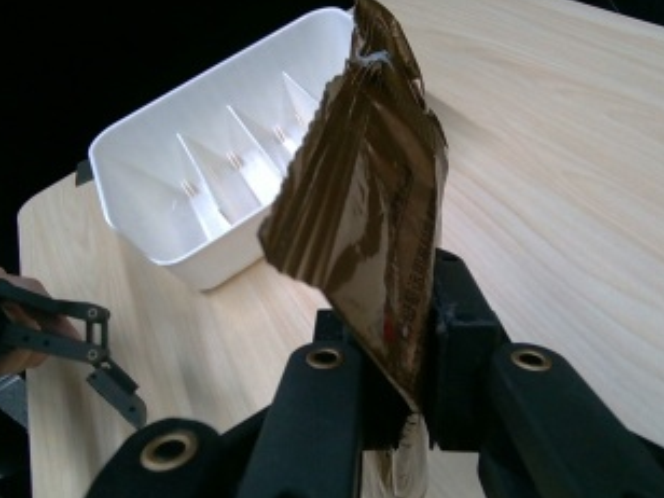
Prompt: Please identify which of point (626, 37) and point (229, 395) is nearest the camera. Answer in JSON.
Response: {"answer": "point (229, 395)"}

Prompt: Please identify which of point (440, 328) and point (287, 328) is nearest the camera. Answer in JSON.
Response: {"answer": "point (440, 328)"}

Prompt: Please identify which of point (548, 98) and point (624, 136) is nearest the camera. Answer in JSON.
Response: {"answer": "point (624, 136)"}

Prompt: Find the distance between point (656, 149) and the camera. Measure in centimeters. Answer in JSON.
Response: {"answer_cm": 31.3}

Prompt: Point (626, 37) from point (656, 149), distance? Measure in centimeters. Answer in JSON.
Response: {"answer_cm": 14.4}

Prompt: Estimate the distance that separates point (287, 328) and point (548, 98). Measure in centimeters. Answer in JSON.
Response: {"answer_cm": 28.2}

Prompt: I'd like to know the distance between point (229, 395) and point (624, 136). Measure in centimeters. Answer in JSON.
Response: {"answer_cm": 33.0}

